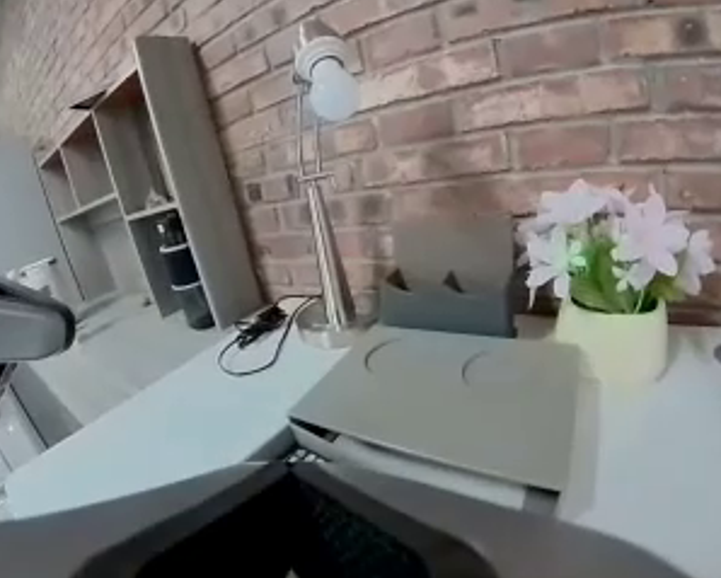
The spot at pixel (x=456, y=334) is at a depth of 42 cm.
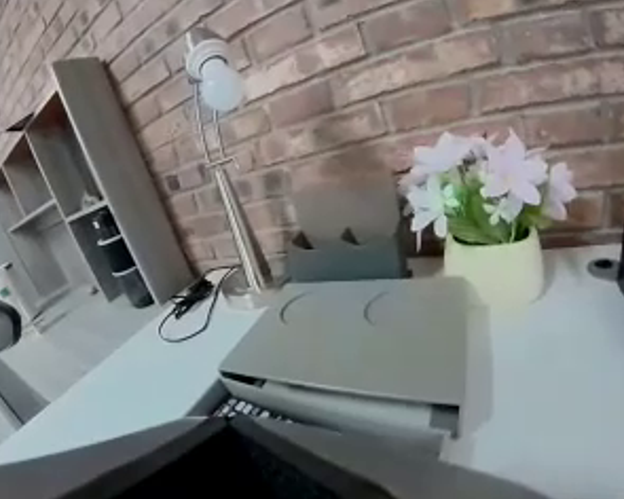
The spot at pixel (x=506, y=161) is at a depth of 31 cm.
